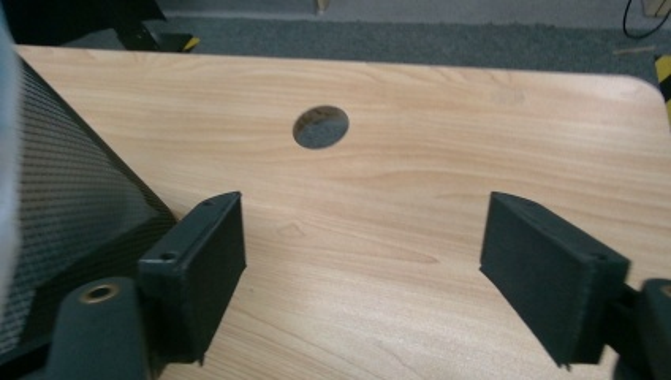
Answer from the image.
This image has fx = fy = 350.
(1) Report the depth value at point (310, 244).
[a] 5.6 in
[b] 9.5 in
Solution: [b]
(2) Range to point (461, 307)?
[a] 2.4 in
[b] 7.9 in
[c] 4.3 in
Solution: [b]
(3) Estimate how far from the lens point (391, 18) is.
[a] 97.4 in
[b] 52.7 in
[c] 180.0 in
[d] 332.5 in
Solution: [b]
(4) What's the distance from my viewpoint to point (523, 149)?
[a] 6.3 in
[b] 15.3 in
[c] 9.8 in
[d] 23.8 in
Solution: [c]
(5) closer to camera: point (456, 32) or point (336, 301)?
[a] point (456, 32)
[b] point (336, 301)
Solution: [b]
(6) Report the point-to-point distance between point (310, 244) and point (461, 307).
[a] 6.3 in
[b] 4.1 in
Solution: [b]
